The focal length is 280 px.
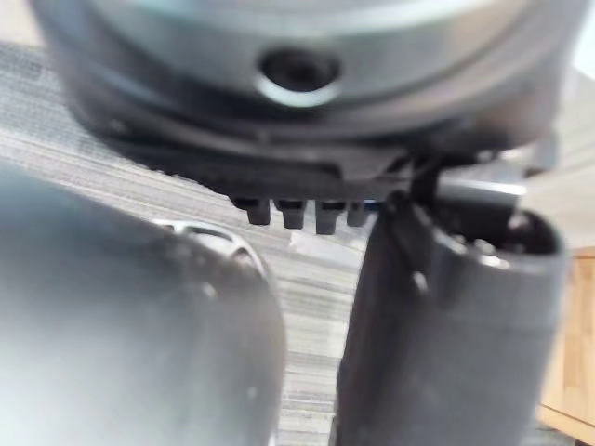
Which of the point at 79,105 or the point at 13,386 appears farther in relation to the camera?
the point at 79,105

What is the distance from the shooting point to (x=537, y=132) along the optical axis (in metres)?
0.055

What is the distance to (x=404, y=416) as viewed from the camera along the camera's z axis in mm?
51

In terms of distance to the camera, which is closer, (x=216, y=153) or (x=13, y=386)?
(x=13, y=386)

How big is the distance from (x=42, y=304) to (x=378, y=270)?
56 millimetres

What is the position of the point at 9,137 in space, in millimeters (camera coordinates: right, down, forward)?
(-525, -175, 469)

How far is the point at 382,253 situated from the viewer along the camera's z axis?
61 millimetres

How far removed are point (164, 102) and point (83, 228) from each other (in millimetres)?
26

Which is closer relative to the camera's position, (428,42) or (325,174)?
(428,42)

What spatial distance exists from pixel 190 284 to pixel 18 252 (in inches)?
1.09

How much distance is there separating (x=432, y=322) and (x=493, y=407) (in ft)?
0.050

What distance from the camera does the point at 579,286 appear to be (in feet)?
2.174

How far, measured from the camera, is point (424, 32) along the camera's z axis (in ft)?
0.135

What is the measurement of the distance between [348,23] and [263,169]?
0.105ft

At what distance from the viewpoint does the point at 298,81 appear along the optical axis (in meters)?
0.048

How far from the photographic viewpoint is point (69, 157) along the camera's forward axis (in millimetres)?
497

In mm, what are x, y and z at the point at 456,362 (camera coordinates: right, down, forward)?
(24, 21, 46)

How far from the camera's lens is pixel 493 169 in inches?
2.01

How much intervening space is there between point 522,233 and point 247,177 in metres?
0.057

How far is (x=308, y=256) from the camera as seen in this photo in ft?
2.089

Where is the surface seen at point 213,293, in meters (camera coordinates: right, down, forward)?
(-0.024, 0.014, 0.069)
